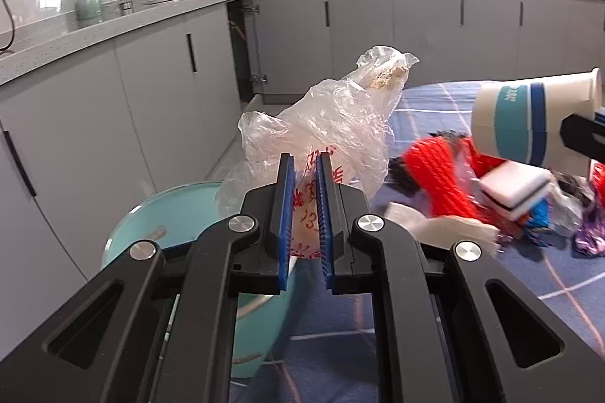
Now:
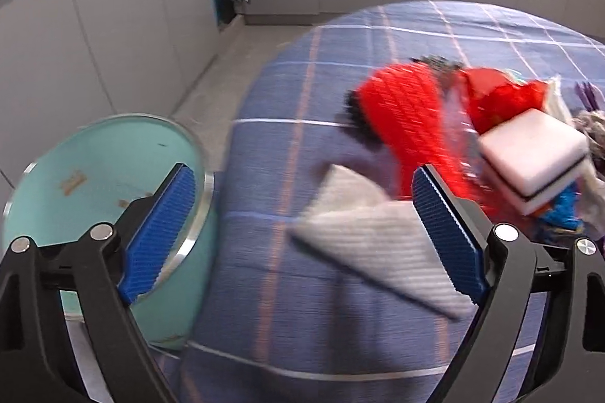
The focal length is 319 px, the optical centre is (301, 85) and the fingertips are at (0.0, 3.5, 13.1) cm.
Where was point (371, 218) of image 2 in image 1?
[418, 228]
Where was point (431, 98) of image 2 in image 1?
[448, 157]
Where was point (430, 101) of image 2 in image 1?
[448, 159]
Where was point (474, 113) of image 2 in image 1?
[475, 165]
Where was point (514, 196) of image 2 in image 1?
[503, 210]
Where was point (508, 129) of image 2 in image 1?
[497, 172]
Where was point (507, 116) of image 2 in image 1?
[496, 165]
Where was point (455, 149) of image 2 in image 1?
[464, 187]
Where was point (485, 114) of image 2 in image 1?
[482, 164]
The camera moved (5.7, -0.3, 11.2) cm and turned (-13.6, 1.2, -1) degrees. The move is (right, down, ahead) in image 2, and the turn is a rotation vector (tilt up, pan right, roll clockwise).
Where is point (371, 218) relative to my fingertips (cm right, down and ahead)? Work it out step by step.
Match in image 1: (418, 228)
Lens distortion: too large to triangulate
Depth by eye ≈ 14.3 cm
Right of the camera ≈ 3.4 cm
Down from the camera ≈ 6.5 cm
Offset = (right, down, depth) - fingertips = (3.4, 6.5, 14.3) - (0.0, 3.5, 13.1) = (3.4, 3.0, 1.2) cm
Between the fingers? no
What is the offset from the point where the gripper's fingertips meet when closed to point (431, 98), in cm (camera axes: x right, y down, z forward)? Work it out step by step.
Match in image 1: (448, 157)
Lens distortion: too large to triangulate
Depth by eye ≈ 16.5 cm
Right of the camera ≈ 7.1 cm
Down from the camera ≈ 0.7 cm
Offset = (right, down, depth) - fingertips = (7.1, 0.7, 16.5) - (0.0, 3.5, 13.1) = (7.1, -2.8, 3.4) cm
Between the fingers? no
